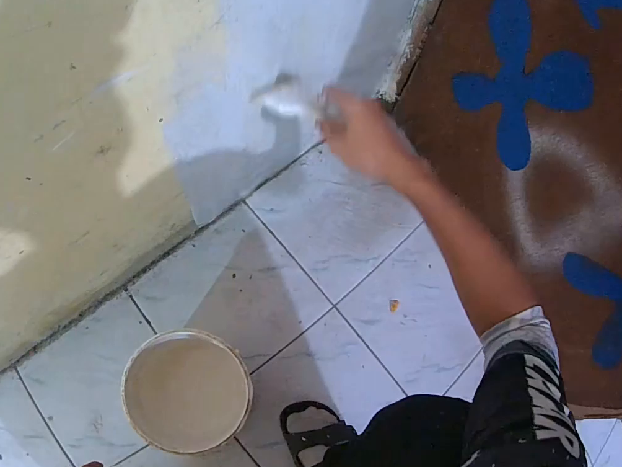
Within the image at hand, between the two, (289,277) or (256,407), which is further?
(289,277)

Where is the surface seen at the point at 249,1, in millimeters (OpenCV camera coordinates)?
(-52, -249, 353)

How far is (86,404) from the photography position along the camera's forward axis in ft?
1.901

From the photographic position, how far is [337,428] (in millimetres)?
614

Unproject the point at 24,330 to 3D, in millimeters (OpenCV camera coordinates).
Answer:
(-484, 178, 508)

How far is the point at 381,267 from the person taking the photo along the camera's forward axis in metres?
0.788

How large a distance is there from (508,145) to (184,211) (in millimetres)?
604

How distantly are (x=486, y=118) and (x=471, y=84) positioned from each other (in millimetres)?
70

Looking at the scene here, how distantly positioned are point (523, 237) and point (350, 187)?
0.403 m

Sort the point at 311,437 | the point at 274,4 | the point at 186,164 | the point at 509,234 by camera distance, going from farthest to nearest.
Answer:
the point at 509,234
the point at 311,437
the point at 186,164
the point at 274,4

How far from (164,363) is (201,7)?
0.499 meters

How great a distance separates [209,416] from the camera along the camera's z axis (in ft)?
1.903

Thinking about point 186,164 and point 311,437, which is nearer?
point 186,164

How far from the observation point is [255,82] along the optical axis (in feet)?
1.587

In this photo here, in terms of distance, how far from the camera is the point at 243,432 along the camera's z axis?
627 millimetres

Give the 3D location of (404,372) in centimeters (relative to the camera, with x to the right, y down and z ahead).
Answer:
(20.0, 27.3, 71.8)

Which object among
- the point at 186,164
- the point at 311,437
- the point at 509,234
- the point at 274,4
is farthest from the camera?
the point at 509,234

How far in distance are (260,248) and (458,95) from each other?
50.5cm

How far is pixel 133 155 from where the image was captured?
0.408m

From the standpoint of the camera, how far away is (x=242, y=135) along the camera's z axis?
57.7 centimetres

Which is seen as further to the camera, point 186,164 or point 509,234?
point 509,234

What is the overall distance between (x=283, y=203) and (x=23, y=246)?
0.529 m

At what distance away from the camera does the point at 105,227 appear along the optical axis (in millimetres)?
467
